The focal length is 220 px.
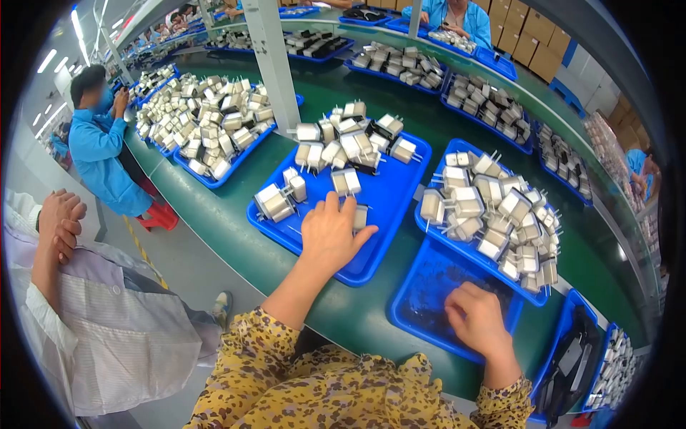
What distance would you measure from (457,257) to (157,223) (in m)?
1.65

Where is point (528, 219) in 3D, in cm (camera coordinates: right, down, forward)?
(32.5, 0.4, 27.8)

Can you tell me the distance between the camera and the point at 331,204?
0.33 meters

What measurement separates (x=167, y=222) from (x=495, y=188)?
5.388 feet

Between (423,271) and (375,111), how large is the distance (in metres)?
0.58

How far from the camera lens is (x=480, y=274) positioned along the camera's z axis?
0.34 m

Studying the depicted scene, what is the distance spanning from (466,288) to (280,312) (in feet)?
0.88

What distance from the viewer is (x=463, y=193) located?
0.981ft

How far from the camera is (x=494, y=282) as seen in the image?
13.04 inches

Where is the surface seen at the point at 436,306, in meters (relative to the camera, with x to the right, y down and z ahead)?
(0.160, 0.149, 0.323)

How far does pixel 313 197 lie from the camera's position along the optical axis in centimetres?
40.2

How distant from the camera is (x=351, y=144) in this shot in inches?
14.77

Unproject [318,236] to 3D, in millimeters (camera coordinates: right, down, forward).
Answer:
(-32, 27, 302)

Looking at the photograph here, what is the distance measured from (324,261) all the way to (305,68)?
0.77 m

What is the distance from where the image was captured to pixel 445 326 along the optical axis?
1.010 feet

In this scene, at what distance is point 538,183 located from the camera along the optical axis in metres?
0.53

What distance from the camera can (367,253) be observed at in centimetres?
36.5
